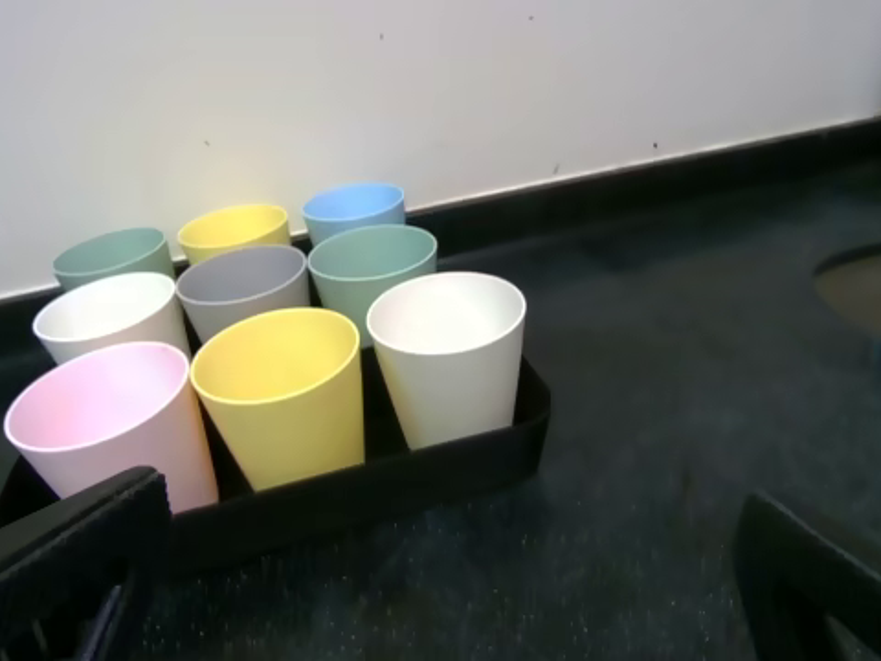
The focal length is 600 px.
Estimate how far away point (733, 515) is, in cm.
26.9
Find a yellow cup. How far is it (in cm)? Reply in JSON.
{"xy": [276, 366], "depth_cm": 29.4}
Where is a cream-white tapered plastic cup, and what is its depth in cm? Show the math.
Position in the image: (446, 318)
Endpoints: (436, 275), (476, 431)
Size in pixels = sqrt((476 - 436)^2 + (431 - 275)^2) = 161 px
Actual size ≈ 8.1 cm
Depth = focal length * actual size / size in pixels = 600 * 8.1 / 161 = 30.2 cm
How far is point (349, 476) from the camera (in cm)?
26.2
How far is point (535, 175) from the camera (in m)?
0.512
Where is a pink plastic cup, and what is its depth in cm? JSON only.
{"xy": [96, 404], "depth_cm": 28.1}
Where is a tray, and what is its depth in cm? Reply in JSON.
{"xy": [406, 480], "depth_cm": 27.3}
